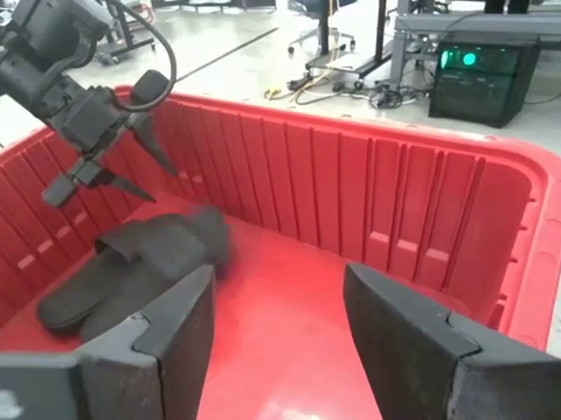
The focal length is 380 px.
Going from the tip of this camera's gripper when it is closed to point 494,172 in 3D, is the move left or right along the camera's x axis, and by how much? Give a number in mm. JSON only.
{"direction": "right", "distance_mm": 179}

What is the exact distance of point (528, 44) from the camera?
7.207 feet

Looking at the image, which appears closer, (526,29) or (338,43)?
(526,29)

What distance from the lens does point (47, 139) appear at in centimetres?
47.6

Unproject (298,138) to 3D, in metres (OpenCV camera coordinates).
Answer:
(0.019, -0.080, 0.426)

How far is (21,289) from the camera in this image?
48.2cm

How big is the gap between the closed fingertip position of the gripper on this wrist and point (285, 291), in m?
0.39

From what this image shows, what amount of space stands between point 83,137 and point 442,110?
8.851ft

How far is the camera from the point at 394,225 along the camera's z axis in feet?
1.44

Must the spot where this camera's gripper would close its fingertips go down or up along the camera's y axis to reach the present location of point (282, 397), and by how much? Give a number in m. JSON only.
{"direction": "down", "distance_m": 0.174}

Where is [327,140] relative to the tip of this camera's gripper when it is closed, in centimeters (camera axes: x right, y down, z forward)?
(4.8, -9.3, 29.7)

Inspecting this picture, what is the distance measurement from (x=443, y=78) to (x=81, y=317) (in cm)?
265.7

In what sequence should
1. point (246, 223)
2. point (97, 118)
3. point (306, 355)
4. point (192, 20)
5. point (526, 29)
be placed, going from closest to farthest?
1. point (97, 118)
2. point (306, 355)
3. point (246, 223)
4. point (526, 29)
5. point (192, 20)

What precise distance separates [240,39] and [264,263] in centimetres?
460.5

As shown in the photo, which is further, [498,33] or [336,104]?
[336,104]

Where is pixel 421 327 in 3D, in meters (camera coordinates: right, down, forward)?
(0.025, 0.021, 0.071)

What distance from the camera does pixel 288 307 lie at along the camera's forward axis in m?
0.47

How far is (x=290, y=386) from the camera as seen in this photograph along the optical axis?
398mm

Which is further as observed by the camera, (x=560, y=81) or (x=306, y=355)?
(x=560, y=81)

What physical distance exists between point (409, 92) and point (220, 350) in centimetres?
284.6

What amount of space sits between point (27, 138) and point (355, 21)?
13.476ft

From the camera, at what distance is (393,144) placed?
374mm

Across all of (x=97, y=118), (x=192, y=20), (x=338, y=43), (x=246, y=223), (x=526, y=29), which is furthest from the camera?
(x=192, y=20)

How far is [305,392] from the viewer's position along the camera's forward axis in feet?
1.29

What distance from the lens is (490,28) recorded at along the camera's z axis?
2348mm

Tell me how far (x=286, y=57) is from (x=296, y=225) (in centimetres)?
368.7

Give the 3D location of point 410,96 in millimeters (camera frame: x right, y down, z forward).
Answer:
(956, -842, 2900)
